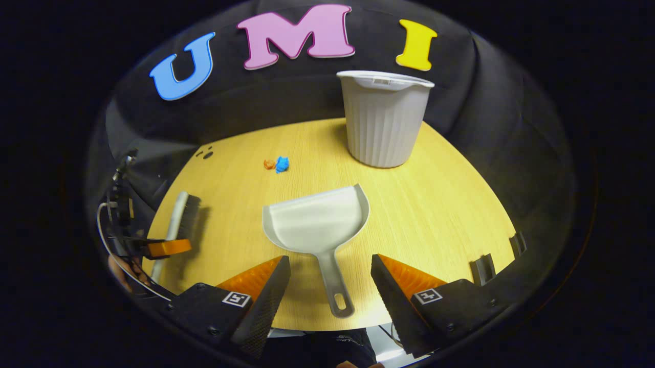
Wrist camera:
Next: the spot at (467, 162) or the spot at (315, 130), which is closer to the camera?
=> The spot at (467, 162).
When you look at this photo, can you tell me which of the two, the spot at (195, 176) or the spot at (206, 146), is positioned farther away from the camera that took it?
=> The spot at (206, 146).
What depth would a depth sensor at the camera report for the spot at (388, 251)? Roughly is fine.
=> 25 cm.
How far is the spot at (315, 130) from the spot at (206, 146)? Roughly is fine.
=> 57 cm.
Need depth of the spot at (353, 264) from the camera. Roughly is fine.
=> 24 cm.
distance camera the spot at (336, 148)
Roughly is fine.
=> 48 cm.
